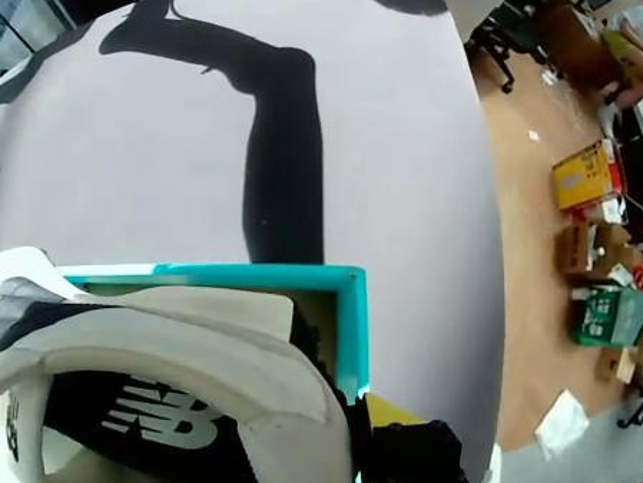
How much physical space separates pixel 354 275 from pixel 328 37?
42.9cm

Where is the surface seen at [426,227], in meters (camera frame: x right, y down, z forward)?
(0.135, -0.020, 0.377)

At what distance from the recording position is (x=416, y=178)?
1.276 feet

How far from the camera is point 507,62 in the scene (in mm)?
1424

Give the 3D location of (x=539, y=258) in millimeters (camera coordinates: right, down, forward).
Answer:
(1041, 53, 1186)

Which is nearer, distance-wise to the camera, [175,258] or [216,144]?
[175,258]

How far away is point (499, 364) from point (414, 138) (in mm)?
345

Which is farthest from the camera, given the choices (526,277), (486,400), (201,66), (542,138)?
(542,138)

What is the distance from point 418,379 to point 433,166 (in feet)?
0.94

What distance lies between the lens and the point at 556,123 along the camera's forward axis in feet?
4.49

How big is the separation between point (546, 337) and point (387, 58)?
1.41 metres

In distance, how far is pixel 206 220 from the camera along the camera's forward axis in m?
0.36

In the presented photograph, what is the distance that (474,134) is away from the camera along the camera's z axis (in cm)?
41.1

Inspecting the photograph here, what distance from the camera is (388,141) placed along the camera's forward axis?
0.40 m

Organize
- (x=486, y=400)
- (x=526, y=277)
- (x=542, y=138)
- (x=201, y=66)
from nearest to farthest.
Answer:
(x=486, y=400) < (x=201, y=66) < (x=526, y=277) < (x=542, y=138)

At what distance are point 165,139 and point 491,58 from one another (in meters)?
1.92

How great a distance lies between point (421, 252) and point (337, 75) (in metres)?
0.29

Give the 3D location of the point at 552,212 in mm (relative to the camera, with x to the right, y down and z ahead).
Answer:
(1185, -189, 1241)

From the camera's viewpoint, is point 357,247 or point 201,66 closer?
point 357,247

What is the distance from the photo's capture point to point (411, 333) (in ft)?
1.15

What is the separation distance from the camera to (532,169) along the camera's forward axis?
127.6cm

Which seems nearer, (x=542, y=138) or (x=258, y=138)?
(x=258, y=138)

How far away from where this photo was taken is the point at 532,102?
137.6 centimetres
